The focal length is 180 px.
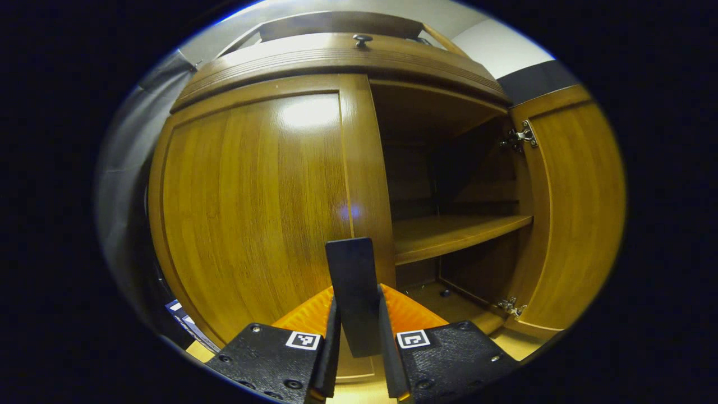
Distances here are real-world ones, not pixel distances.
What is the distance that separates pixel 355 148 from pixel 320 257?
99mm

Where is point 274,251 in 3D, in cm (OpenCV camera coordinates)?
(-6.5, 4.0, 12.3)

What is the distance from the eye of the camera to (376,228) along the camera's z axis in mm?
134

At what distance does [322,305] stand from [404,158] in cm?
45.2

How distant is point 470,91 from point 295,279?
0.330 metres

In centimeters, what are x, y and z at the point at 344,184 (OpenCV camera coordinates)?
(-1.0, -1.7, 13.3)

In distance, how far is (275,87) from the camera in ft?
0.405

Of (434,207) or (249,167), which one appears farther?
(434,207)

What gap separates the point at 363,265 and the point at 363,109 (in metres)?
0.140

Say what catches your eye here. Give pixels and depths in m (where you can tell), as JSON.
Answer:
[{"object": "bare wooden shelf", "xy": [454, 233], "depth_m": 0.203}, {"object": "double-door shoe cabinet", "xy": [336, 56]}]

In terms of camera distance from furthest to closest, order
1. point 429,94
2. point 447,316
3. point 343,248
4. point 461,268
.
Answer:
point 461,268 → point 447,316 → point 429,94 → point 343,248

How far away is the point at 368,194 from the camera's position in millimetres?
134

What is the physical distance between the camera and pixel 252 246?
12.1cm

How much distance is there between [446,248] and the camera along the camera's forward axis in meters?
0.162

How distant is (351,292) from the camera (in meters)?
0.101

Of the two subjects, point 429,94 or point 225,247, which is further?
point 429,94

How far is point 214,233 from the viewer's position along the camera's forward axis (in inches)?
4.49

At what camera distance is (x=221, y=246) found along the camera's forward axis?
11.5cm
